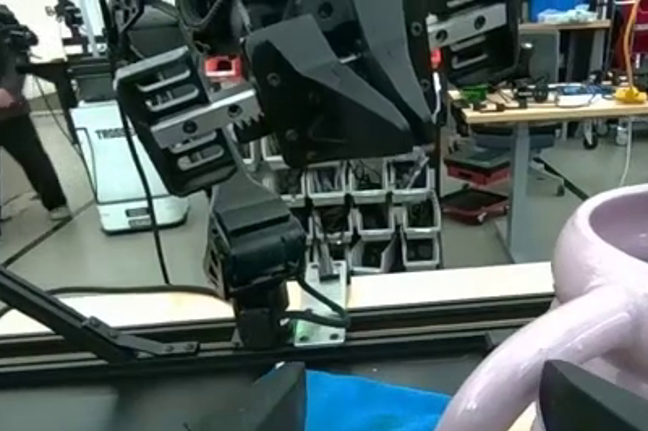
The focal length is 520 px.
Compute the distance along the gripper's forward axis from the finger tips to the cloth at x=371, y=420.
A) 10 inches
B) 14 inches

A

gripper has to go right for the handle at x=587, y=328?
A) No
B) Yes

B

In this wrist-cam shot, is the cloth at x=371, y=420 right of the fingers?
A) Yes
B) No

B

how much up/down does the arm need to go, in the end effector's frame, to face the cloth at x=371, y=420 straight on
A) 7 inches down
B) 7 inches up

A

